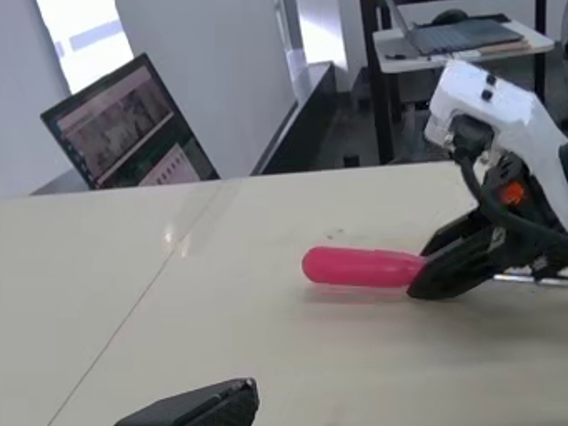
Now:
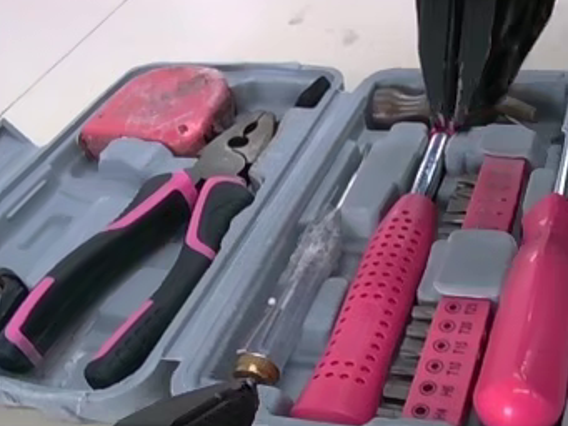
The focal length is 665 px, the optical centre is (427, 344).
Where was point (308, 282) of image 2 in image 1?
out of view
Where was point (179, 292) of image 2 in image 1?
out of view
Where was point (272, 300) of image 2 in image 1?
out of view
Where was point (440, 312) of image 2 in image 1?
out of view
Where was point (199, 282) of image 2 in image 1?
out of view
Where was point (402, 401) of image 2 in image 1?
out of view
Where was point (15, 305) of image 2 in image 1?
out of view
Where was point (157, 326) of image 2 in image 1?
out of view
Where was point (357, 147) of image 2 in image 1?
out of view
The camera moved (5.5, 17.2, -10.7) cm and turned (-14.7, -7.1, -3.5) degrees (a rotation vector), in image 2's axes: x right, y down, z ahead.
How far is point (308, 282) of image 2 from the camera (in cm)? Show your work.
Match in image 1: out of view, so can't triangulate
Depth by eye ≈ 21.1 cm
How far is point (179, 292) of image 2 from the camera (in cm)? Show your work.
Match in image 1: out of view, so can't triangulate
Depth by eye ≈ 21.3 cm
